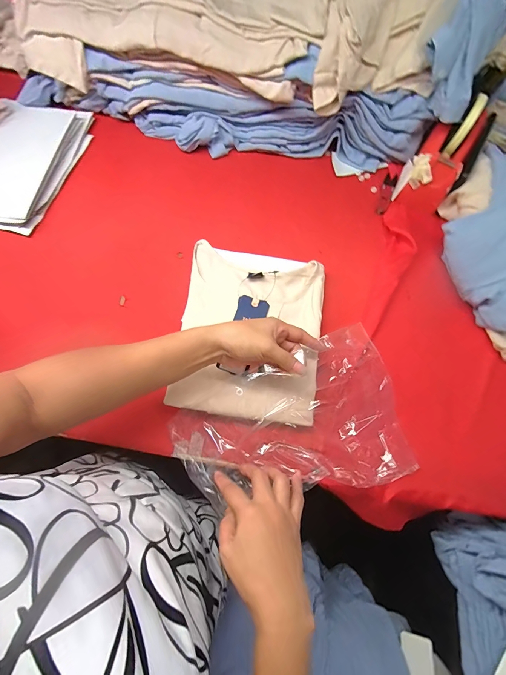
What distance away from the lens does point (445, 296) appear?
0.488 metres

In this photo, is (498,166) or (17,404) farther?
(498,166)

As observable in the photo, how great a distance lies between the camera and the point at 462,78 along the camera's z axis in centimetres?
44.0

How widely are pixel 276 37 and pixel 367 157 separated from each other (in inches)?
9.81

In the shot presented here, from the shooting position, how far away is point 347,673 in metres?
0.434

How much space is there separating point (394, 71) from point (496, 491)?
2.115 ft

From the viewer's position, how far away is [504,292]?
0.429 metres

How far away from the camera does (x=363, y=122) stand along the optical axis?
52.2cm

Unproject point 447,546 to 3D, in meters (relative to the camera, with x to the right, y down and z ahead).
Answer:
(0.307, 0.330, 0.459)

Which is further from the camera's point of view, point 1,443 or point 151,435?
point 151,435

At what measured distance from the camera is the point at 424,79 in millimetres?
466

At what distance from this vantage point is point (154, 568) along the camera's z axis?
0.244 m

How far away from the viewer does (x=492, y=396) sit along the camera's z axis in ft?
1.448

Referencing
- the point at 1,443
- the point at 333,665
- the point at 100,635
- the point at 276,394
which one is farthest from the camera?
the point at 333,665

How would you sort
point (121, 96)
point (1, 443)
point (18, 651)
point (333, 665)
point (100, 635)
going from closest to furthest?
point (18, 651)
point (100, 635)
point (1, 443)
point (333, 665)
point (121, 96)

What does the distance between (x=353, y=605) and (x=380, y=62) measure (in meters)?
0.942

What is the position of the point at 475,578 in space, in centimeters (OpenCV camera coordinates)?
(31.1, 33.7, 40.6)

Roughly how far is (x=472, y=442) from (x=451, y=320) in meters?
0.191

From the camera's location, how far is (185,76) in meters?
0.520

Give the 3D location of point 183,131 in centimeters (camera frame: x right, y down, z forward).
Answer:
(-13.5, -40.1, 56.5)

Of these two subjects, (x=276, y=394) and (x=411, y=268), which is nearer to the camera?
(x=276, y=394)

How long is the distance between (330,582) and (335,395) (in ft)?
1.690

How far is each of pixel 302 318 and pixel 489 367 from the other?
30.6 cm
